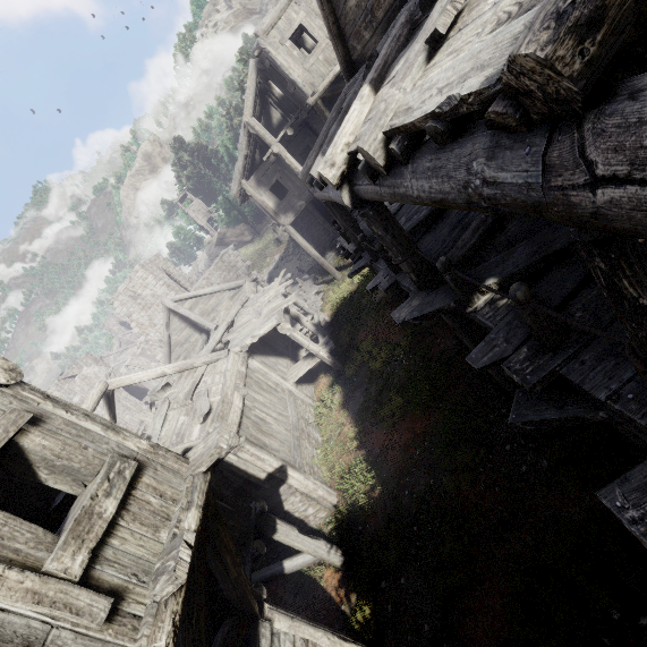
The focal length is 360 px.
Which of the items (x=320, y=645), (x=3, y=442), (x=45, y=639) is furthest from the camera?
(x=320, y=645)

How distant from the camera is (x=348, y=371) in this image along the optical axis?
1468 cm

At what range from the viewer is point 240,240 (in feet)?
192

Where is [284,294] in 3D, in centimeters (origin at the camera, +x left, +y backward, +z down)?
(195, -1799, -148)

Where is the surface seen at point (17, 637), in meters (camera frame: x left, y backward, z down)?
(2.24, -2.58, 2.30)

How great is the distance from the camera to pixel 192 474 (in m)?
4.69

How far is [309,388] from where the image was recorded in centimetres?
1724

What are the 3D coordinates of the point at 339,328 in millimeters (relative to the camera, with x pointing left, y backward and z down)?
(-768, -18403, 220)

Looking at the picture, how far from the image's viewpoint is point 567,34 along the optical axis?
1476mm

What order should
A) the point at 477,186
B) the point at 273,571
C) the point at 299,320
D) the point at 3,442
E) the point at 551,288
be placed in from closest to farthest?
the point at 477,186 < the point at 3,442 < the point at 551,288 < the point at 273,571 < the point at 299,320

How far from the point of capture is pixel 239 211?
4791 cm

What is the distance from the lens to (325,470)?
12.9 metres

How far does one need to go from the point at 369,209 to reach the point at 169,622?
549 centimetres

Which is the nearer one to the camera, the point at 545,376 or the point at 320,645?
the point at 545,376

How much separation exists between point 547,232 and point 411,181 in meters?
2.37

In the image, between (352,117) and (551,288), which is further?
(352,117)

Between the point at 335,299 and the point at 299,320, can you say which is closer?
the point at 299,320

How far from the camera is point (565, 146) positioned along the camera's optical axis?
5.51 ft

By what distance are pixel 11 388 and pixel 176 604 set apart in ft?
9.71

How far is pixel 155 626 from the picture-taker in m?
3.17

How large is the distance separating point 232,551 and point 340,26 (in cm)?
989

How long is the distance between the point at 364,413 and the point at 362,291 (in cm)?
743

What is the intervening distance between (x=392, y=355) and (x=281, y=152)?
11.1 metres
